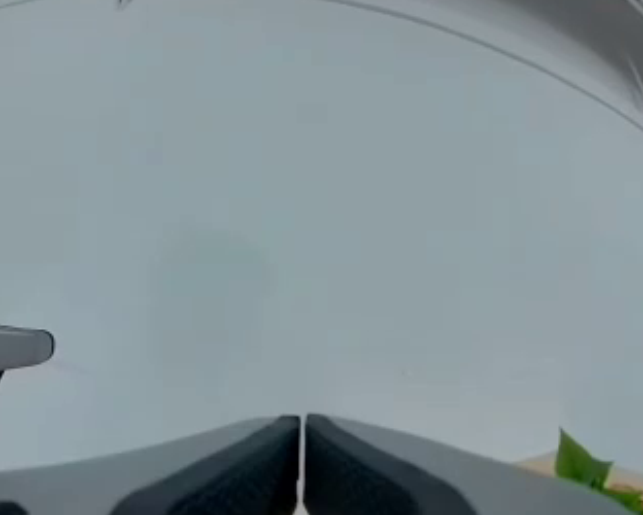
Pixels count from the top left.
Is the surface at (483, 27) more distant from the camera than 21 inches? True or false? True
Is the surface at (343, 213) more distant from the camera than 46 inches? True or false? False
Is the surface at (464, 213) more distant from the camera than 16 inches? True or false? True
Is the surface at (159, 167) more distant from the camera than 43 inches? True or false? False
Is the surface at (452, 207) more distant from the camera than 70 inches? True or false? False
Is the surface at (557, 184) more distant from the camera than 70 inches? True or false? False
